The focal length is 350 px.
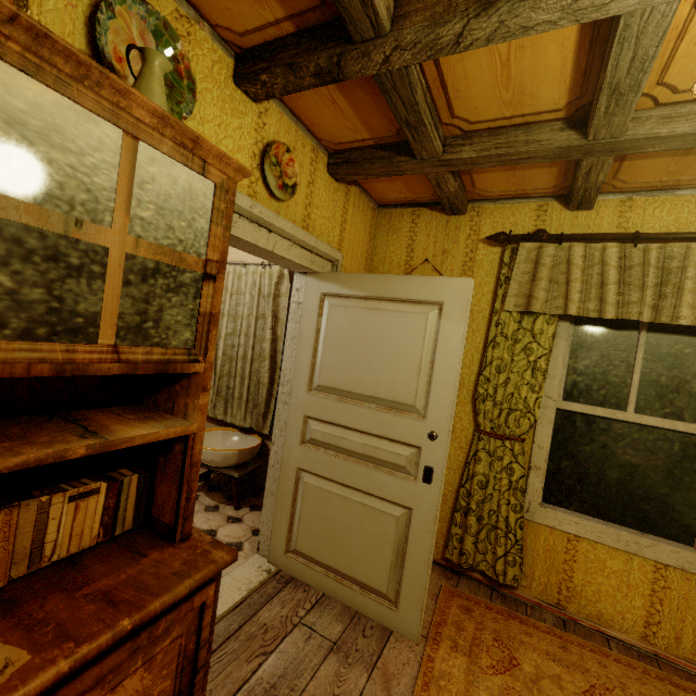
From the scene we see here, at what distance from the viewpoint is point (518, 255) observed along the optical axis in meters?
2.44

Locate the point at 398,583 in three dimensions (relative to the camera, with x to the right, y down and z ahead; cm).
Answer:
(30, 140, 207)

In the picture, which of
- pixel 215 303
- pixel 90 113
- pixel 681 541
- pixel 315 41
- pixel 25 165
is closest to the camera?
pixel 25 165

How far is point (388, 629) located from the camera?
2.10m

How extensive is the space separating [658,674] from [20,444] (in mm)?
3293

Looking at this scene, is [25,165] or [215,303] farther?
[215,303]

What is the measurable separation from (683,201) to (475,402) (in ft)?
5.98

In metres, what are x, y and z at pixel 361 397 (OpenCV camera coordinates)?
(0.09, 0.31, 2.21)

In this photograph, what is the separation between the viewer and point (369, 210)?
9.86ft

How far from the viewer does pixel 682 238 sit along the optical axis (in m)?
2.08

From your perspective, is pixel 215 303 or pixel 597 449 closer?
pixel 215 303

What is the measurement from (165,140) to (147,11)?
74 cm

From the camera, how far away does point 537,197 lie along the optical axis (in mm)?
2561

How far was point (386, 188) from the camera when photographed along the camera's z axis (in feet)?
9.14

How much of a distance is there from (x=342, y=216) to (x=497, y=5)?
162 cm

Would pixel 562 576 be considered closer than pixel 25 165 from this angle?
No

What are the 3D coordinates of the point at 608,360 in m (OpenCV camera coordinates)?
(1.80, 0.09, 2.41)

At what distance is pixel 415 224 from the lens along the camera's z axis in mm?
2977

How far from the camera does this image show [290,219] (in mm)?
2111

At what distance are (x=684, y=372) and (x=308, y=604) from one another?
9.23ft

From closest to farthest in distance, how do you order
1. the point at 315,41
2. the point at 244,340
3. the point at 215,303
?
the point at 215,303, the point at 315,41, the point at 244,340

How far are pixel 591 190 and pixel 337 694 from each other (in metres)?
3.10

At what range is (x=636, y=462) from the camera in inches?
91.1
